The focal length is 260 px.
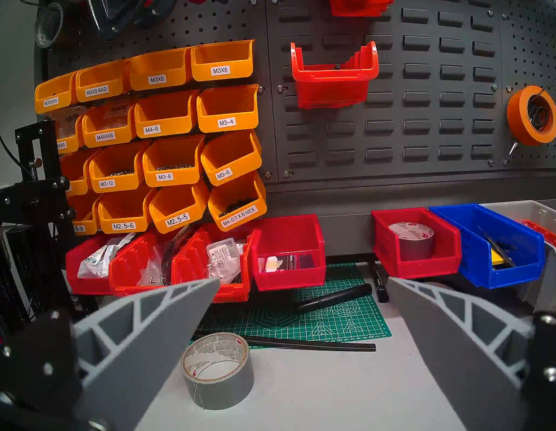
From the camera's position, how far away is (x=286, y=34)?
0.42 m

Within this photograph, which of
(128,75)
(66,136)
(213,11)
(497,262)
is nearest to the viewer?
(497,262)

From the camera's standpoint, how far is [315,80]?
0.29 metres

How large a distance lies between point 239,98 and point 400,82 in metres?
0.29

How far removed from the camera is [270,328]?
43.4 centimetres

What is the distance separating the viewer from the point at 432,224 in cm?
42.3

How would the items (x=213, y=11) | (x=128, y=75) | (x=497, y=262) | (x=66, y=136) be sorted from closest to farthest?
(x=497, y=262), (x=128, y=75), (x=213, y=11), (x=66, y=136)

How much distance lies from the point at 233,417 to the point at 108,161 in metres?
0.46

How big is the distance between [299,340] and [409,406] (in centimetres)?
17.9

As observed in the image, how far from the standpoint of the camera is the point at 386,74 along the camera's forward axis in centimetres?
43.1

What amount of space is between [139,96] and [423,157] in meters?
0.54

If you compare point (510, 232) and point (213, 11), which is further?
point (213, 11)

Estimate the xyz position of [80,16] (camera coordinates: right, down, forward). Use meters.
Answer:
(-0.396, -0.385, 0.414)

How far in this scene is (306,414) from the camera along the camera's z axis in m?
0.28

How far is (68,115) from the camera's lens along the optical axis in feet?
1.40

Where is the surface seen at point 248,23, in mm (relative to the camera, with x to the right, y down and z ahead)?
(-55, -331, 419)

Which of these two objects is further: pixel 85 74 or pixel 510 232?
pixel 85 74

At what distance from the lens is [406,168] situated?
0.48 m

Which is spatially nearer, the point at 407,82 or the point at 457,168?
the point at 407,82

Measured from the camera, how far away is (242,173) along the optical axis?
16.23 inches

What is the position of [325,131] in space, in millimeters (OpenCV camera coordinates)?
(85, -153, 466)

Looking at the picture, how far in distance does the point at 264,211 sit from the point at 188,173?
13.5 centimetres
